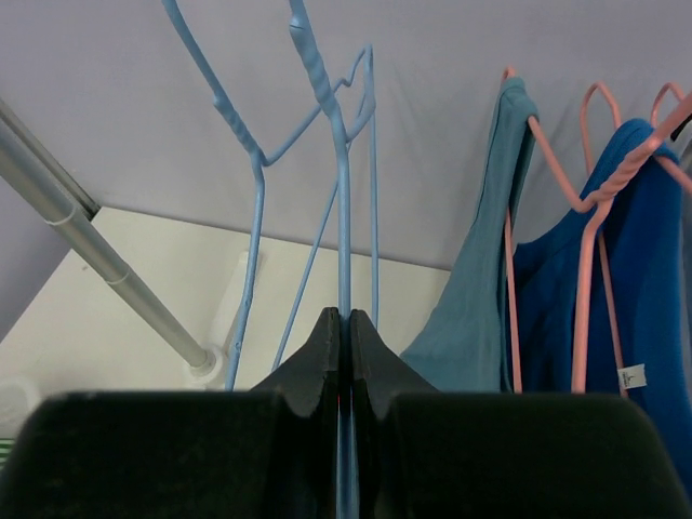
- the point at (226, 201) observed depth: 64.3 centimetres
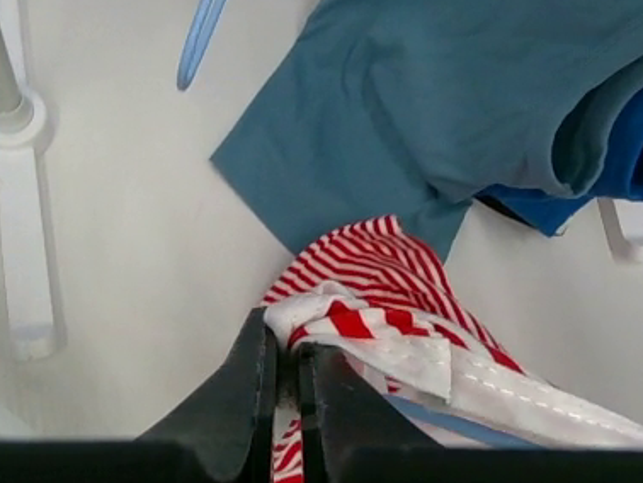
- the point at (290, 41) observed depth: 60.1 centimetres
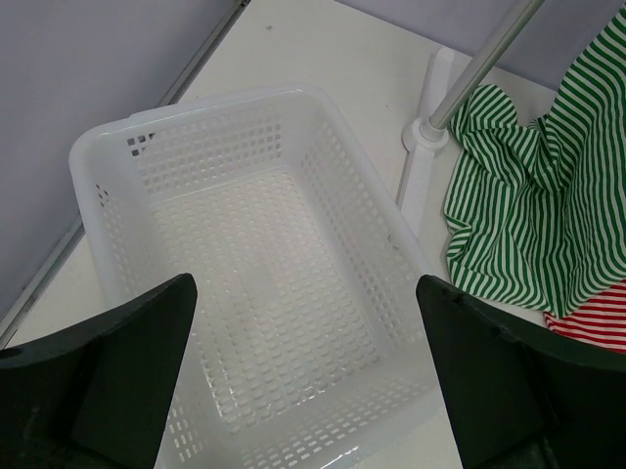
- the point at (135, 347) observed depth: 10.0 centimetres
